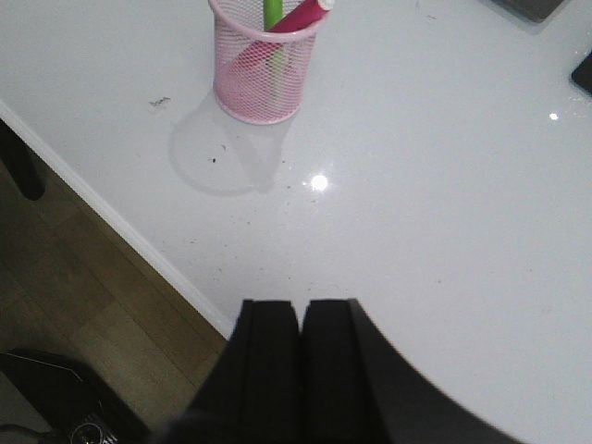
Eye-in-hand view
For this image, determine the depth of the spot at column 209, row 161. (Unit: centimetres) About 37.3 cm
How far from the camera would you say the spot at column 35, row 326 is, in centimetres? About 101.4 cm
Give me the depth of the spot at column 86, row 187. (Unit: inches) About 13.6 in
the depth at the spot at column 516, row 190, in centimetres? About 40.6 cm
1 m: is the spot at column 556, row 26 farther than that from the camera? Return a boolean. False
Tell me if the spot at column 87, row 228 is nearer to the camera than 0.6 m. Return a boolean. False
